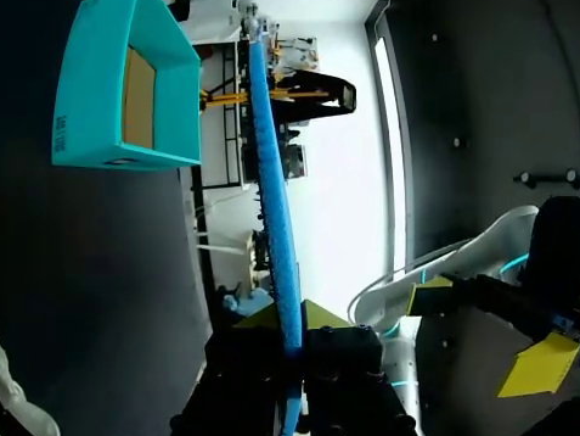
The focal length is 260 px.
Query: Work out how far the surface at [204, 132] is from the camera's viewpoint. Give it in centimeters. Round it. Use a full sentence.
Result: The distance between the lens and the surface at [204, 132] is 294 centimeters.
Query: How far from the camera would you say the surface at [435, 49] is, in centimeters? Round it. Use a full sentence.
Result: The distance from the camera to the surface at [435, 49] is 246 centimeters.
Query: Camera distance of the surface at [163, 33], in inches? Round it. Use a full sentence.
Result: In this image, the depth of the surface at [163, 33] is roughly 16 inches.
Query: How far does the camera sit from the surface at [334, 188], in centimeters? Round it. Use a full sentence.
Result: In camera coordinates, the surface at [334, 188] has a depth of 310 centimeters.
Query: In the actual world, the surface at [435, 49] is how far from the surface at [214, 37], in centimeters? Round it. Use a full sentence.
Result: The surface at [214, 37] lies at a distance from the surface at [435, 49] of about 279 centimeters.
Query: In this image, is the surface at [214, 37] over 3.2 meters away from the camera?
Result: Nope
